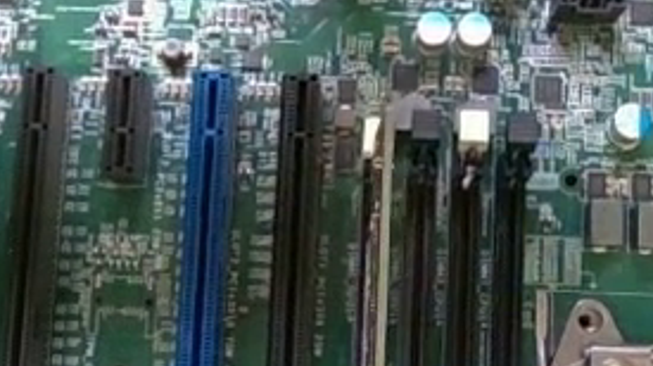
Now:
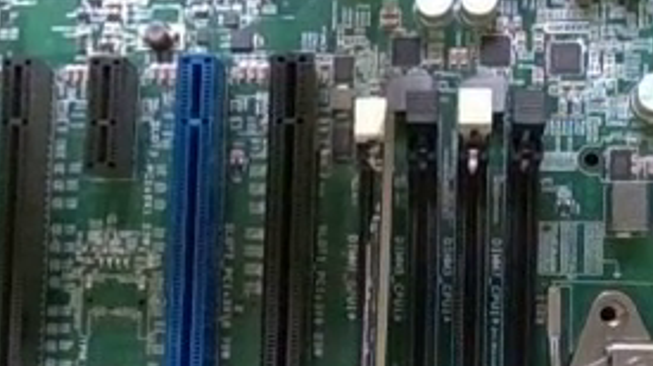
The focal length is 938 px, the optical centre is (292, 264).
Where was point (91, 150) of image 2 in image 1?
[108, 156]
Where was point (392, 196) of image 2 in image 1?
[391, 208]
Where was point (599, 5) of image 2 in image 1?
[578, 44]
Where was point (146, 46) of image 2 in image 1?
[160, 62]
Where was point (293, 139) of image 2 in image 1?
[302, 151]
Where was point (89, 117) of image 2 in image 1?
[105, 125]
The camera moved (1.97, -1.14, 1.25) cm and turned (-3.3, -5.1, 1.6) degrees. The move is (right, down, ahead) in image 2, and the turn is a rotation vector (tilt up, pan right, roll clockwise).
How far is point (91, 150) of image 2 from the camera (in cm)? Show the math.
In image 1: (108, 156)
Lens distortion: small
Corrected for the turn = (108, 156) rotated by (3.3, 5.1, -1.6) degrees = (189, 107)
Parallax in x = 189 - 91 = 98 px
Pixels from centre = 189 - 292 = -103 px
Depth = (focal length · move right - pixels from centre · move ahead) / parallax = (938 · 1.97 - (-103) · 1.25) / 98 = (1847.86 - (-128.75)) / 98 = 1976.61 / 98 = 20.2 cm
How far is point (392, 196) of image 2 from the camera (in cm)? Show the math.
In image 1: (391, 208)
Lens distortion: small
Corrected for the turn = (391, 208) rotated by (3.3, 5.1, -1.6) degrees = (475, 148)
Parallax in x = 475 - 392 = 83 px
Pixels from centre = 475 - 292 = 183 px
Depth = (focal length · move right - pixels from centre · move ahead) / parallax = (938 · 1.97 - 183 · 1.25) / 83 = (1847.86 - 228.75) / 83 = 1619.11 / 83 = 19.5 cm
